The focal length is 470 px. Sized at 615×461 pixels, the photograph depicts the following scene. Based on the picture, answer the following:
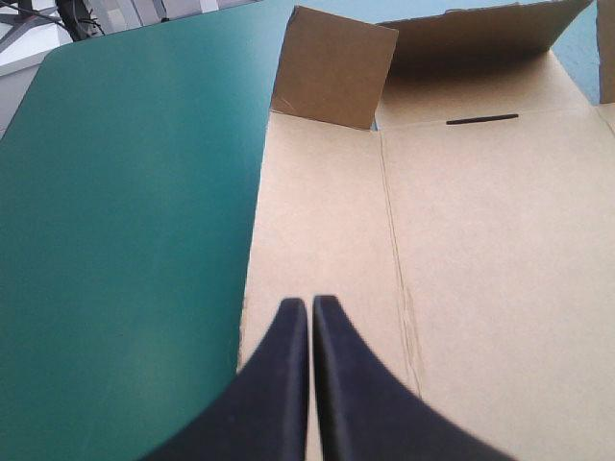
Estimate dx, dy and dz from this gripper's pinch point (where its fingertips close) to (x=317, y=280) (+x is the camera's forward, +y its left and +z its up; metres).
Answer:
(0.178, -0.007, -0.015)

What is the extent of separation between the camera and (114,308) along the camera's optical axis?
0.330m

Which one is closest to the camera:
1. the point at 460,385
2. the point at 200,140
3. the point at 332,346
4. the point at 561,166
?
the point at 332,346

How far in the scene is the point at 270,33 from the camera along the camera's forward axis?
0.603m

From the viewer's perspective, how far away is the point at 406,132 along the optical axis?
1.395 feet

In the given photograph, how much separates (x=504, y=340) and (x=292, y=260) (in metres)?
0.132

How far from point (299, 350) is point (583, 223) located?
0.306m

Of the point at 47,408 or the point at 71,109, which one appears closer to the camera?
the point at 47,408

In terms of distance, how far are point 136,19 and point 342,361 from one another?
6.105 ft

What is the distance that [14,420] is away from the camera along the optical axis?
0.283m

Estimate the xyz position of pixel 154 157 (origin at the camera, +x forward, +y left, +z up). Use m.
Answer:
(0.449, 0.141, 0.046)

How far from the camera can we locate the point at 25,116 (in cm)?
53.4

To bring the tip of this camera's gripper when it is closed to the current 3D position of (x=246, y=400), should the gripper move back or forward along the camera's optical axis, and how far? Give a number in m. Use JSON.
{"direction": "back", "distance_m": 0.046}

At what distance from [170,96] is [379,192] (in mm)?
279

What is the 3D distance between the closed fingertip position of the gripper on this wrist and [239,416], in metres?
0.052

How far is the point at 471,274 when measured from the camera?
0.310 metres

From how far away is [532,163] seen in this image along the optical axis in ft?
1.230

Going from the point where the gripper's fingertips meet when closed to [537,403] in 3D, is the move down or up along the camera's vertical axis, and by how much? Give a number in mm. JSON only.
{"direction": "down", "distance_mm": 71}

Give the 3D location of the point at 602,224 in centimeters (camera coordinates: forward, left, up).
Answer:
(32.6, -20.2, -1.2)

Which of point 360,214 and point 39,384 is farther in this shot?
point 360,214

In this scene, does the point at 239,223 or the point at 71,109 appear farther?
the point at 71,109

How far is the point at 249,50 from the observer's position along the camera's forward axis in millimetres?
579

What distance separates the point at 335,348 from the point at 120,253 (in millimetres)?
313

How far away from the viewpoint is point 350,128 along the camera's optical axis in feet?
1.398

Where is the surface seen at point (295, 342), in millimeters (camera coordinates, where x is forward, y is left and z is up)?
(93, 2, -26)

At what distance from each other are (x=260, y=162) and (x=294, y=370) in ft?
1.144

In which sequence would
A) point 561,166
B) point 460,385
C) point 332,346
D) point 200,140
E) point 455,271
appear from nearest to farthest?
point 332,346
point 460,385
point 455,271
point 561,166
point 200,140
